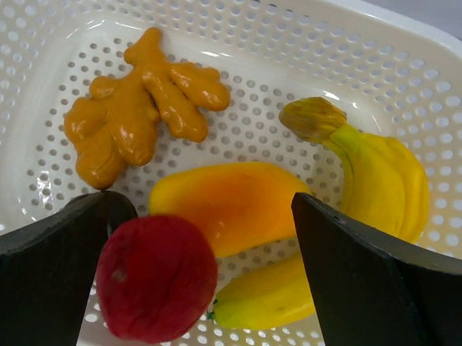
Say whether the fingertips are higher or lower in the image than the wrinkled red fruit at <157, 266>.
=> higher
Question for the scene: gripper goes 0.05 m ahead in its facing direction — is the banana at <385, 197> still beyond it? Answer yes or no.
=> no
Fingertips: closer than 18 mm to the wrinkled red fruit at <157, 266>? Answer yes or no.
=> no
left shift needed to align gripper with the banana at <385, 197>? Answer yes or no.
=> no
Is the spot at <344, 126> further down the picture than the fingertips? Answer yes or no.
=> no
